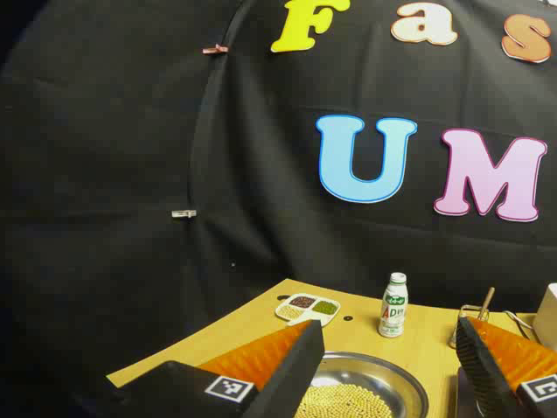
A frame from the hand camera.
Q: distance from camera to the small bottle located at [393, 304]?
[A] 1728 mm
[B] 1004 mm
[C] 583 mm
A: [C] 583 mm
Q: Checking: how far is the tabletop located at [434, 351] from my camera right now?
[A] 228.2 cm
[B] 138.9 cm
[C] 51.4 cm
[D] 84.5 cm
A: [C] 51.4 cm
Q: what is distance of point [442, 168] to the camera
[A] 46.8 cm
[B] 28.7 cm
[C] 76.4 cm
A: [C] 76.4 cm
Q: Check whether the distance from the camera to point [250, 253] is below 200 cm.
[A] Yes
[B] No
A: [A] Yes
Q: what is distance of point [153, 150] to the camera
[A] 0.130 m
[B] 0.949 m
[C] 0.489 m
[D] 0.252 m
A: [B] 0.949 m
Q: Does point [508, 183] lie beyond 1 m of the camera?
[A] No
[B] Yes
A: [A] No
